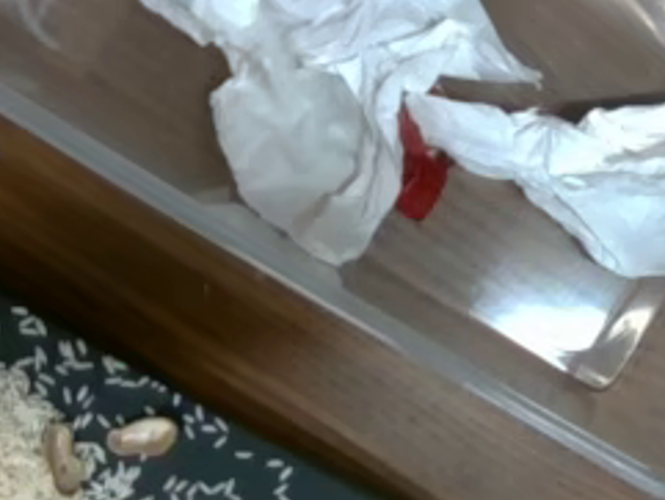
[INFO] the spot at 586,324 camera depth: 35.2 centimetres.
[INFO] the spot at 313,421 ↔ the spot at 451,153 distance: 12.1 centimetres.
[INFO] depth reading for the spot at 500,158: 31.3 centimetres.
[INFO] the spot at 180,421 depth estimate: 35.4 centimetres.
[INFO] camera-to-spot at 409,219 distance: 35.3 centimetres.
